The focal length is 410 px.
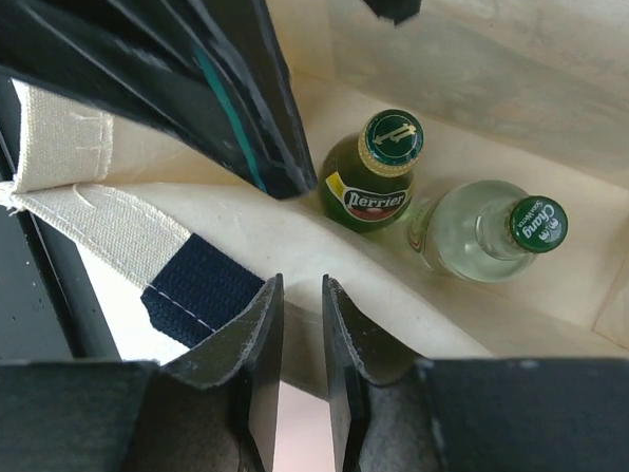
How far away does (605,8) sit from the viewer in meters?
0.168

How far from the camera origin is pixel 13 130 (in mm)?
369

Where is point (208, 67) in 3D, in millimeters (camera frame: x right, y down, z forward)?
(-16, -26, 62)

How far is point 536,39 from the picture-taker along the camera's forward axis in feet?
0.657

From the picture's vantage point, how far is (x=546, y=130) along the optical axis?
295mm

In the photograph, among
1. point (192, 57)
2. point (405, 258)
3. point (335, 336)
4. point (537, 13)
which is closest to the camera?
point (192, 57)

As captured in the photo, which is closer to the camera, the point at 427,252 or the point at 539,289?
the point at 427,252

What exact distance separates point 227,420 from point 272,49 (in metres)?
0.057

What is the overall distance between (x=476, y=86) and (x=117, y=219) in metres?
0.237

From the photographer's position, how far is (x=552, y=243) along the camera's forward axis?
192mm

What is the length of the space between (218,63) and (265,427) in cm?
9.1

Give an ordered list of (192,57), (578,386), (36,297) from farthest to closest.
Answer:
(36,297), (192,57), (578,386)

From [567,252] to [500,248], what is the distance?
19.0cm

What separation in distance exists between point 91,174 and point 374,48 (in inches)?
8.10

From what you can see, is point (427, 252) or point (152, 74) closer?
point (152, 74)

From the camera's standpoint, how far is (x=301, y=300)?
0.152 metres

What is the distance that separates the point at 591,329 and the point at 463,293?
4.74 inches

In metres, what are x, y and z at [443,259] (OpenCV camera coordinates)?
(0.081, 0.014, 0.258)

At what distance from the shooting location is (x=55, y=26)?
0.068 meters

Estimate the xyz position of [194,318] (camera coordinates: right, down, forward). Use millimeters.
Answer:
(-41, 28, 140)

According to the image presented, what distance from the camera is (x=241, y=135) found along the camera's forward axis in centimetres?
7.6

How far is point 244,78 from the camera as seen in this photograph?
61mm

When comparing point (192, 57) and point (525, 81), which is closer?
point (192, 57)
